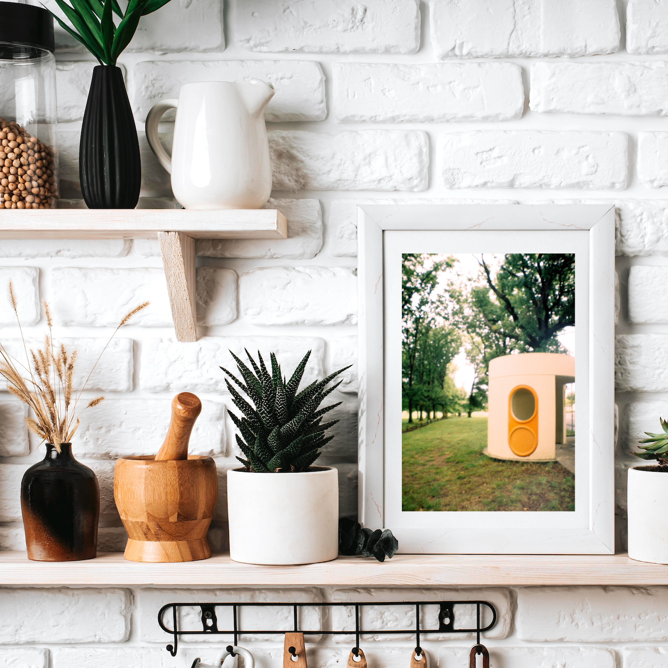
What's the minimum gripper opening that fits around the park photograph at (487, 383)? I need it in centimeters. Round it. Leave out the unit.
18
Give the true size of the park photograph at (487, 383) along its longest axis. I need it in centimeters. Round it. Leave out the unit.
27
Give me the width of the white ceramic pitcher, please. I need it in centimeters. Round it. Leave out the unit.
13
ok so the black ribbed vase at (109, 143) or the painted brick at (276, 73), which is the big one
painted brick
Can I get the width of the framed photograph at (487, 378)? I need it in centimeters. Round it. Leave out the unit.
27
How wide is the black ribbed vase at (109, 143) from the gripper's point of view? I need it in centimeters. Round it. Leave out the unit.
6
